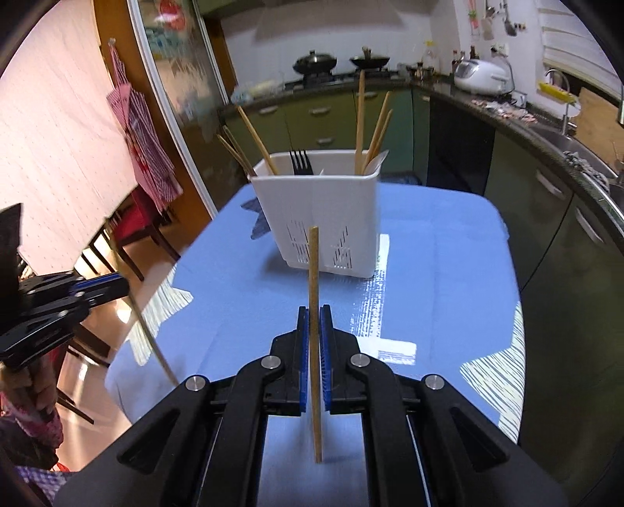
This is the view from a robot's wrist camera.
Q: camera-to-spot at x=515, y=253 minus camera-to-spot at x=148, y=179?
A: Roughly -38.4 centimetres
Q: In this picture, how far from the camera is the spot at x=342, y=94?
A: Roughly 126.6 centimetres
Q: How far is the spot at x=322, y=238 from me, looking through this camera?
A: Roughly 28.9 centimetres
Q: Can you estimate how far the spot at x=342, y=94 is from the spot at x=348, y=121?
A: Roughly 19.8 centimetres
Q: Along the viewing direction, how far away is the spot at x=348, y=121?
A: Roughly 140.8 centimetres
